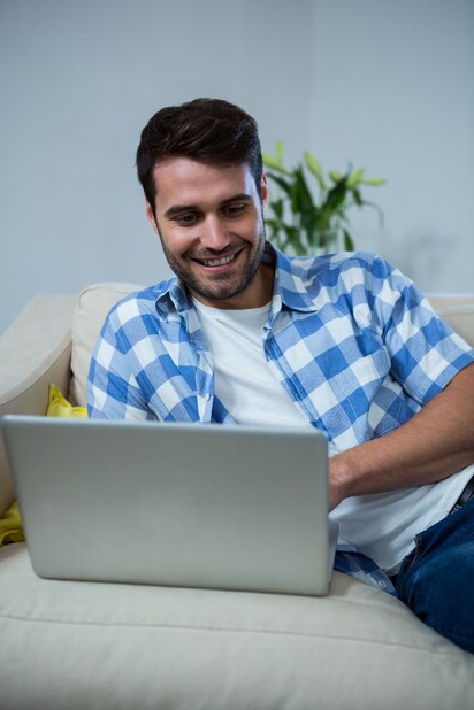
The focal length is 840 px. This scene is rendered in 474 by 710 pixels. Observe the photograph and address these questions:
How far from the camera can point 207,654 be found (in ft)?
3.54

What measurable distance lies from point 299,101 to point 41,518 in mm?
2504

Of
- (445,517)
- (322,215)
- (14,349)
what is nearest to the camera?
(445,517)

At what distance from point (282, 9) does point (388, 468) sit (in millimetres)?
2330

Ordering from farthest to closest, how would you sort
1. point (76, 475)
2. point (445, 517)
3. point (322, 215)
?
point (322, 215), point (445, 517), point (76, 475)

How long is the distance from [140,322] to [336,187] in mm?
1510

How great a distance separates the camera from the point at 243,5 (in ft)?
10.1

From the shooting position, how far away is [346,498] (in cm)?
134

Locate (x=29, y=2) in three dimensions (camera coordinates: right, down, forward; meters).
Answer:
(-0.71, -1.21, 2.89)

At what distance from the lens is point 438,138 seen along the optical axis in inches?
120

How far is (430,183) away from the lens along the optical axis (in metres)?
3.10

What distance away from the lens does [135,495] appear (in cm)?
100

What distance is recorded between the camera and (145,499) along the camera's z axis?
1004 millimetres

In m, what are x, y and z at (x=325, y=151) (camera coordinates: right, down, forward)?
(0.34, -0.78, 3.22)

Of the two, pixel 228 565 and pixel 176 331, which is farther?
pixel 176 331

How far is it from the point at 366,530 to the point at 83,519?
0.53 metres

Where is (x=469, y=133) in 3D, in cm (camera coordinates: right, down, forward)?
(83, -79, 300)

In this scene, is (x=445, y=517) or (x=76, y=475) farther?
(x=445, y=517)

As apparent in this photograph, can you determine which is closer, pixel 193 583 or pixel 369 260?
pixel 193 583

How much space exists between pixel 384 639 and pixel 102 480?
414 mm

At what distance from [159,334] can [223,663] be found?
59cm

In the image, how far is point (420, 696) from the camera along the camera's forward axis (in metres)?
1.03

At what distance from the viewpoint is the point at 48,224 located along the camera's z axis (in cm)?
305
